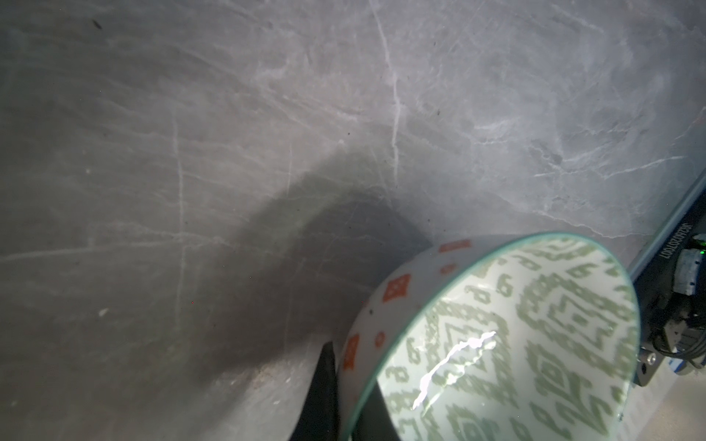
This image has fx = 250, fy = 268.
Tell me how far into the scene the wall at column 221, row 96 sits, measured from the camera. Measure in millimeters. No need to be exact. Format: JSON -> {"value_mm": 96}
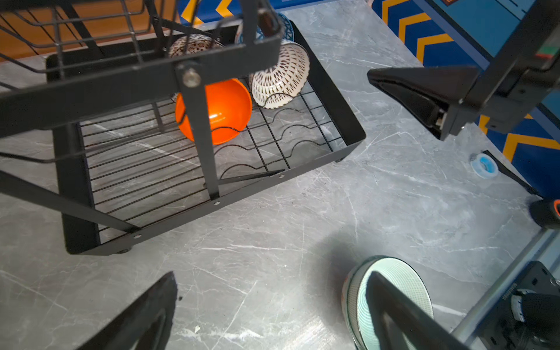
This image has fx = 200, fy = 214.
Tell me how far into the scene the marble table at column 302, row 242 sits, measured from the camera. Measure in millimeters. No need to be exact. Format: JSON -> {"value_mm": 314}
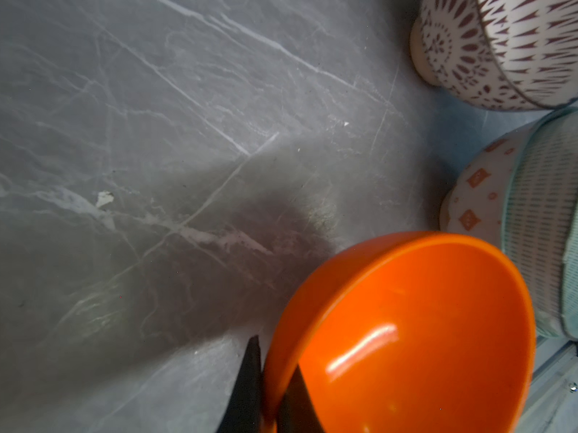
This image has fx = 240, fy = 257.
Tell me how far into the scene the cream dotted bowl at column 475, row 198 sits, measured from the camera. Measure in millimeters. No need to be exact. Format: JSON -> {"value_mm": 140}
